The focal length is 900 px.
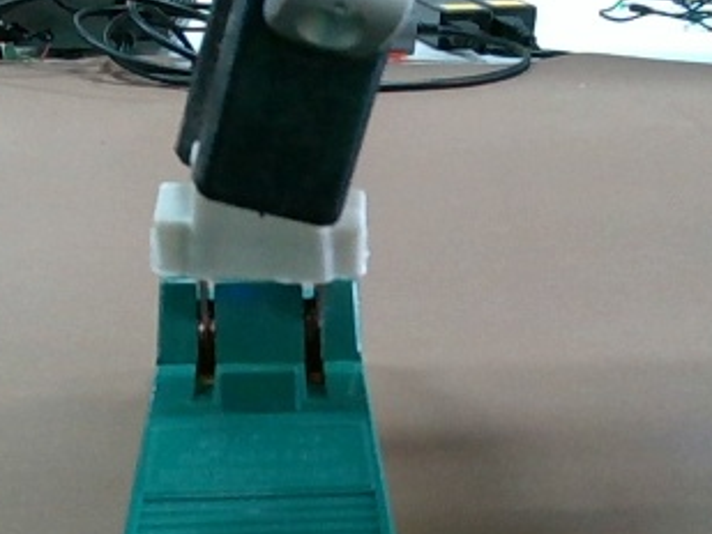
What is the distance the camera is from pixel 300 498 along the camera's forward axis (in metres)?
0.148

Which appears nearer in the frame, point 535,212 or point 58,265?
point 58,265

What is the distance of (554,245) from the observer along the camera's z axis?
1.077 ft

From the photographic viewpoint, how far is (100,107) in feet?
1.634

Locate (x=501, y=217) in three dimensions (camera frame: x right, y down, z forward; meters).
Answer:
(0.057, -0.019, 0.355)

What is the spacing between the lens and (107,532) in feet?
0.598

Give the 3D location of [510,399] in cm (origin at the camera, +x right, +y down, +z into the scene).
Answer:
(4.0, 3.5, 23.3)

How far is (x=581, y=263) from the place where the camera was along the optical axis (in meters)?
0.315

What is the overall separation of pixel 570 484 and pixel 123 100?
392 millimetres

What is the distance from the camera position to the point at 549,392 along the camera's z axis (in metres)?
0.235

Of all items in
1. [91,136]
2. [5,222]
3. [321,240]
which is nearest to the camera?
[321,240]

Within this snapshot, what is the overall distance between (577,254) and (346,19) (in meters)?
0.204

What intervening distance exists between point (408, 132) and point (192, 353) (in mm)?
303

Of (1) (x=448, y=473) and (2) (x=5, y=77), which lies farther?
(2) (x=5, y=77)

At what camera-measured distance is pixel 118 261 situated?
30.7cm

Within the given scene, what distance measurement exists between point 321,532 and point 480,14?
62.9cm

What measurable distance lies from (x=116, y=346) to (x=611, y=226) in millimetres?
195

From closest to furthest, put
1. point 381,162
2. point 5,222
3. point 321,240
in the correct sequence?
point 321,240, point 5,222, point 381,162

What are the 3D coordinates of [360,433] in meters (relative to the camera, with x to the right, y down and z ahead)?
(0.001, 0.031, 0.164)

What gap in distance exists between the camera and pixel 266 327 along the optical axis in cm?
18.3

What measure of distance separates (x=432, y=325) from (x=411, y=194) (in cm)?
11.7

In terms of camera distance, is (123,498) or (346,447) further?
(123,498)

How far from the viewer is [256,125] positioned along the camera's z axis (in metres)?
0.144
